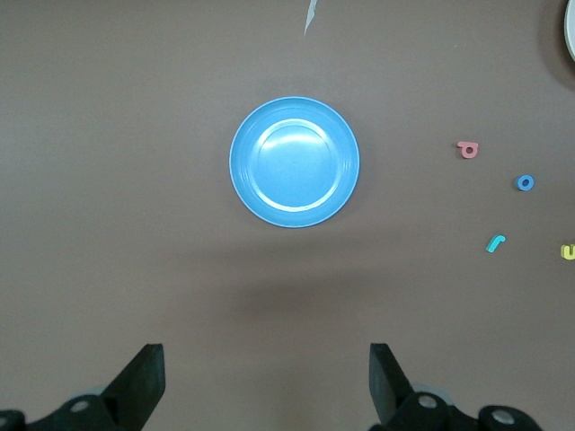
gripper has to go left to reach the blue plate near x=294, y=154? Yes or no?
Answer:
no
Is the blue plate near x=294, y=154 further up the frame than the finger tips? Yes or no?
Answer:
yes
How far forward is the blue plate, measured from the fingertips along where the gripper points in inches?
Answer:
around 15.5 inches
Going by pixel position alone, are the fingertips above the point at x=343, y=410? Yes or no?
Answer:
yes
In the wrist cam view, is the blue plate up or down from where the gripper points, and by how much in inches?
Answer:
up: 5.1 inches
